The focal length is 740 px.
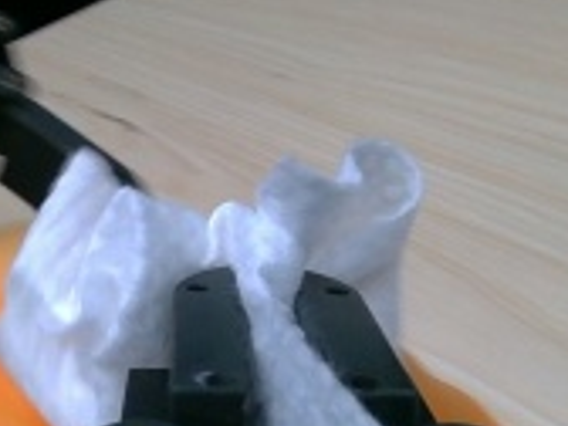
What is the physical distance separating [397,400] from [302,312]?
0.02 m

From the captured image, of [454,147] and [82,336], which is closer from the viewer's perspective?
[82,336]

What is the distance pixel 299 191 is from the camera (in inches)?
4.84

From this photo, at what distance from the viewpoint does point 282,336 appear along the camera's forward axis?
88 mm

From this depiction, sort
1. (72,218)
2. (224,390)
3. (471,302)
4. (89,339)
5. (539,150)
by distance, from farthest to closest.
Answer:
(539,150)
(471,302)
(72,218)
(89,339)
(224,390)

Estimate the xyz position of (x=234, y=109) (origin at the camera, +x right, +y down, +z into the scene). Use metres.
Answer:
(-0.026, -0.053, 0.386)

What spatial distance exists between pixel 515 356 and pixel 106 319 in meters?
0.16

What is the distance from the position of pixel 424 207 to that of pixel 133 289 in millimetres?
213

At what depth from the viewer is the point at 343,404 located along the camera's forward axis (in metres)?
0.08

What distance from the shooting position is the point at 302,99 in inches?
15.11

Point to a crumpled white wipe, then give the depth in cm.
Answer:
(272, 302), 9.6 cm

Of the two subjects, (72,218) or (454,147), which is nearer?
(72,218)

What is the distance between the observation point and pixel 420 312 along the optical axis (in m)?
0.25

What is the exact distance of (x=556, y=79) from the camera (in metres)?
0.36

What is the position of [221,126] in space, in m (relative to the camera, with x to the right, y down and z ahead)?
(-0.032, -0.043, 0.372)

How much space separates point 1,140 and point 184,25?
1.126ft

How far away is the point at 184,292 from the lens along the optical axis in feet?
0.30

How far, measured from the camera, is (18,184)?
175 mm
